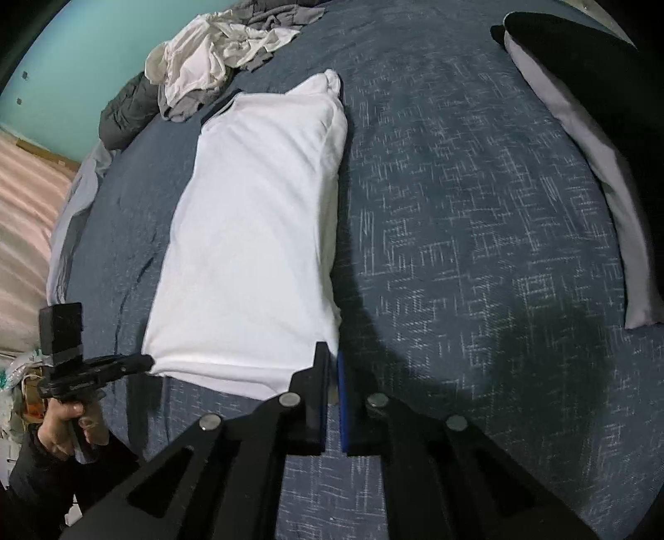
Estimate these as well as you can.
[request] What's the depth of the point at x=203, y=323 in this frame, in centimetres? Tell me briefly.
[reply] About 18.2 centimeters from the camera.
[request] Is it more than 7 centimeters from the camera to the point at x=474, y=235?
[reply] yep
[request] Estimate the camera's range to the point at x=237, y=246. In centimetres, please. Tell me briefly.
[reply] Depth: 18.4 centimeters.
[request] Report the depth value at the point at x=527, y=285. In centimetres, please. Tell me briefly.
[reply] 10.3 centimeters, roughly.
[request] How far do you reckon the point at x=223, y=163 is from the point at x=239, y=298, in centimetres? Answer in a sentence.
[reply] I get 15.4 centimeters.
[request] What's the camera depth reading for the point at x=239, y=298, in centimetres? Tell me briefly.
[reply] Estimated at 16.9 centimeters.
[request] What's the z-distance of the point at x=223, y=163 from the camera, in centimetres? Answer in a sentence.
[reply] It's about 22.6 centimeters away.
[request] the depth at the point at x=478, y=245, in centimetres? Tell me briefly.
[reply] Approximately 12.3 centimeters.
